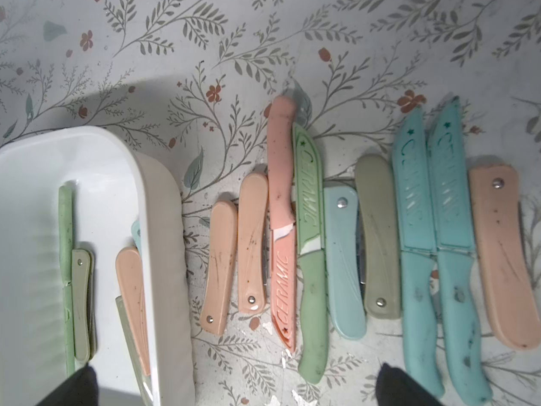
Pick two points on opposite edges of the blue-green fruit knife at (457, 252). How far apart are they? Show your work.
Real size ~ 2.2 cm
Edge pixels: (437, 255), (475, 251)
Apparent size = sqrt((475 - 437)**2 + (255 - 251)**2) = 38 px
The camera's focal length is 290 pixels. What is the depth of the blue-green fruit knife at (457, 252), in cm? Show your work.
Distance = focal length * real size / apparent size = 290 * 2.2 / 38 = 16.8 cm
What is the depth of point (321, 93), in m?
0.20
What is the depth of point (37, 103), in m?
0.29
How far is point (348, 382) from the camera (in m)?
0.20
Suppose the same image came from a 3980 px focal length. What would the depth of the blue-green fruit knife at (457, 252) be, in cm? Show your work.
Distance = focal length * real size / apparent size = 3980 * 2.2 / 38 = 230.4 cm
